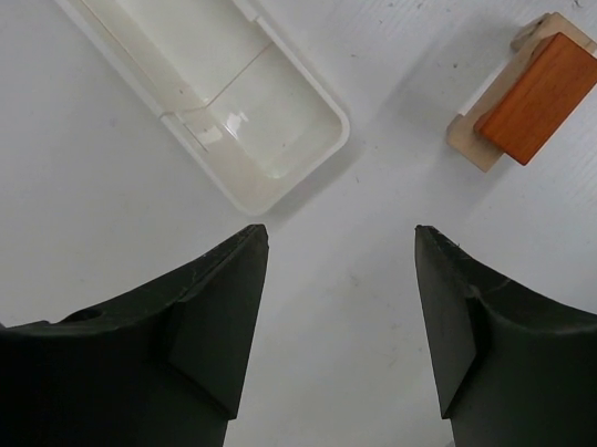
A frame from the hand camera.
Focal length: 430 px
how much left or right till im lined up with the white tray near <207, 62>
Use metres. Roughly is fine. 0.11m to the left
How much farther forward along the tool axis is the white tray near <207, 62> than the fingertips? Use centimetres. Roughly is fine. approx. 20cm
